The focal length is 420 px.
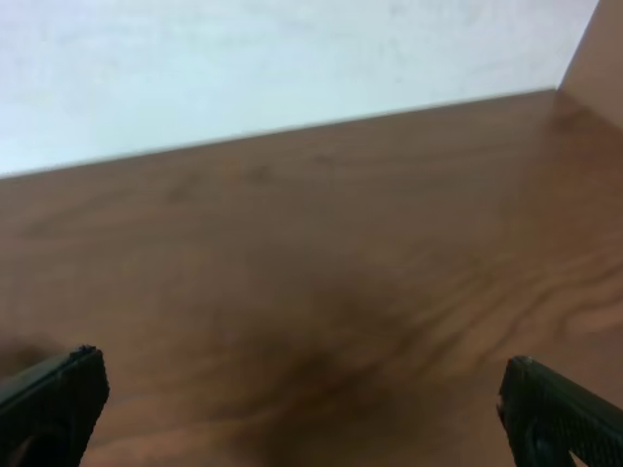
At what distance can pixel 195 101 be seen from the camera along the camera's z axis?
1.534ft

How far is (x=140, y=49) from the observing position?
414 millimetres

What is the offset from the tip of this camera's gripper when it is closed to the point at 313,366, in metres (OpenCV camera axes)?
(0.004, 0.061, 0.208)

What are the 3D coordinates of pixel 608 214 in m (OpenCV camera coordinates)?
(0.294, -0.019, 0.422)

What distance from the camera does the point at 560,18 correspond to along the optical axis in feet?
1.76

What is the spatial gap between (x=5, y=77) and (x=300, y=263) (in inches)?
13.26

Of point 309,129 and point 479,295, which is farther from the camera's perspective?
point 309,129

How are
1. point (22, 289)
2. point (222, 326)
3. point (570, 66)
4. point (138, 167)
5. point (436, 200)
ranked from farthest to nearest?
point (570, 66), point (138, 167), point (436, 200), point (22, 289), point (222, 326)

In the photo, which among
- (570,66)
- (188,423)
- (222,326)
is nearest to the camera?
(188,423)

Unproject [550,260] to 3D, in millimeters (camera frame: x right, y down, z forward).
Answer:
(212, 24, 377)

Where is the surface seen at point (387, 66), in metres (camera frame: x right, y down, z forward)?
(0.092, -0.202, 0.511)

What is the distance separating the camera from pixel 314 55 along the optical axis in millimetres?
473

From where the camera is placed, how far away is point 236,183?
451 millimetres

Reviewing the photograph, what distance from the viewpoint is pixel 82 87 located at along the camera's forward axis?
1.381ft

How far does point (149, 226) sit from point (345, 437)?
26.3 centimetres

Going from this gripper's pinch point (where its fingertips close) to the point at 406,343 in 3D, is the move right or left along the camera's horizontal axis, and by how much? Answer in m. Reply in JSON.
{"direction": "right", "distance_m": 0.074}

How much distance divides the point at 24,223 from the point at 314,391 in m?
0.33

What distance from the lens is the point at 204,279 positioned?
358 millimetres

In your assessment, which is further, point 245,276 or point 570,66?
point 570,66

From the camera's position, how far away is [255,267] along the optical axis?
36.9cm

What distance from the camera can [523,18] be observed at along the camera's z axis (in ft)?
1.71

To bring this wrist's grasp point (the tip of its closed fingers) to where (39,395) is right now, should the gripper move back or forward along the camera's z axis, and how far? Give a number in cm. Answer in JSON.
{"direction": "back", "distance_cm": 2.0}

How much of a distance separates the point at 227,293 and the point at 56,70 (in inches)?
11.17

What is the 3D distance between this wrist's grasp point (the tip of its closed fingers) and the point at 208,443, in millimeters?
205

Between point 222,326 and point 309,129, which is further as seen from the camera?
point 309,129

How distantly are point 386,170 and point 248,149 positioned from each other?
16.3cm

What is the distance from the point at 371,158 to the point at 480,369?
0.866 feet
